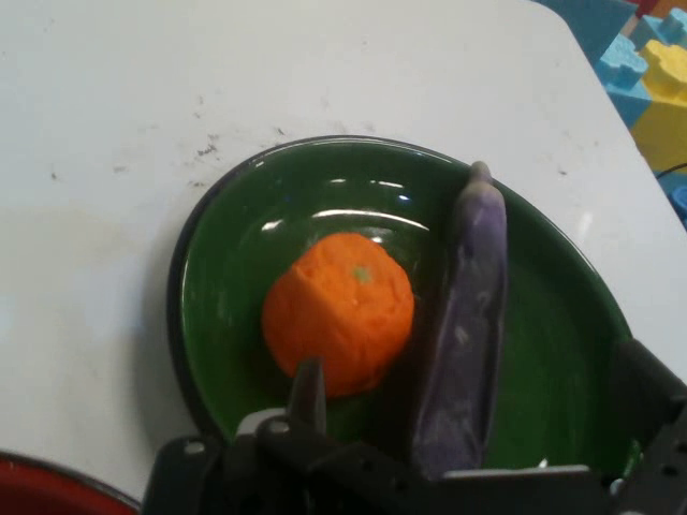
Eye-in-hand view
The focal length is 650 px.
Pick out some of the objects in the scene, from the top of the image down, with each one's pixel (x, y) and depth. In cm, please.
- blue toy block: [620, 70], 108.0 cm
- yellow toy block: [660, 133], 120.1 cm
- orange ball: [346, 303], 25.5 cm
- green bowl: [563, 322], 34.0 cm
- purple eggplant: [451, 421], 25.0 cm
- red bowl: [28, 486], 19.4 cm

